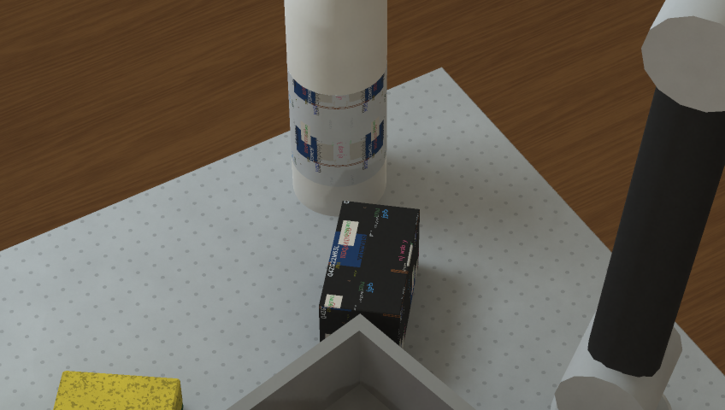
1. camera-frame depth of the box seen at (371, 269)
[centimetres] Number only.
160
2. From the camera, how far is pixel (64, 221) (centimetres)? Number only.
261
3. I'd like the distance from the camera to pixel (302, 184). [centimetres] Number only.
173
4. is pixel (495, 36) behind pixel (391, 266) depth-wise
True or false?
True
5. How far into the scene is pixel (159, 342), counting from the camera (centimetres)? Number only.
164
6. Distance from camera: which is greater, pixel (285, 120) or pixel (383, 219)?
pixel (285, 120)
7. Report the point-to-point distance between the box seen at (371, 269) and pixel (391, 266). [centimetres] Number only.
2
